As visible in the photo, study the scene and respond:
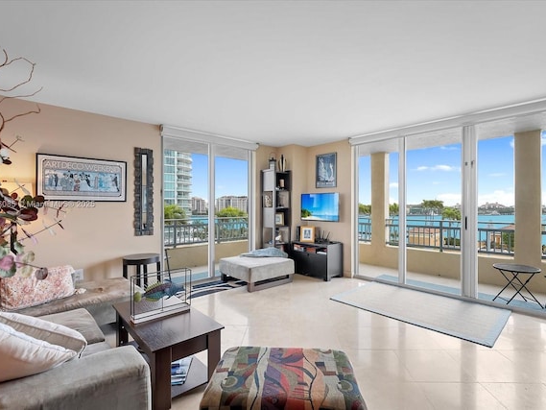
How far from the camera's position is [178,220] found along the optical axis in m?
4.60

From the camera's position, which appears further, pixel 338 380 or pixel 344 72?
pixel 344 72

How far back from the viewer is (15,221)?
838mm

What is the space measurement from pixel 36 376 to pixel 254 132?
157 inches

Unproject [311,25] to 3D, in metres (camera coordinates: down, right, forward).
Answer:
(-1.20, 0.26, 1.91)

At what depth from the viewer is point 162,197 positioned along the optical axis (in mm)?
4340

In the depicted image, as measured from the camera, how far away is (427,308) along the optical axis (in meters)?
3.51

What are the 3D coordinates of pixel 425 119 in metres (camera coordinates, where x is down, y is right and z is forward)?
(-1.17, 2.09, 3.89)

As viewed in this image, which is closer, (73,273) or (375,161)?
(73,273)

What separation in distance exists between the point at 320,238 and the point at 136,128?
3582 mm

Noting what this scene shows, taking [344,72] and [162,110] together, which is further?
[162,110]

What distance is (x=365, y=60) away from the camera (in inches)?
91.5

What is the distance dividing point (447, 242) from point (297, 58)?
3720mm

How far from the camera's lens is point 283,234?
18.4ft

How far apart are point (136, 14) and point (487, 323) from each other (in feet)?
13.8

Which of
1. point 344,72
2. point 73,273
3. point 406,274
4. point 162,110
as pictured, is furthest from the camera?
point 406,274

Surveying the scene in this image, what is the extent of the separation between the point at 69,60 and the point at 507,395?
4.15 m

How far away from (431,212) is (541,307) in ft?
5.45

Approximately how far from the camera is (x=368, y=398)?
1.93 metres

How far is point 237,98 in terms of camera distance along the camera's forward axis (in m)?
3.20

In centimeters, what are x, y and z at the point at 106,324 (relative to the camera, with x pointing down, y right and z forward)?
(116, -161, 283)

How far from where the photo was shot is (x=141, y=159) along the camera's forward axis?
409cm

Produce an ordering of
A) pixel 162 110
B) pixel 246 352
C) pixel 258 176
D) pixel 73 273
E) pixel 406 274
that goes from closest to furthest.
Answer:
pixel 246 352
pixel 73 273
pixel 162 110
pixel 406 274
pixel 258 176
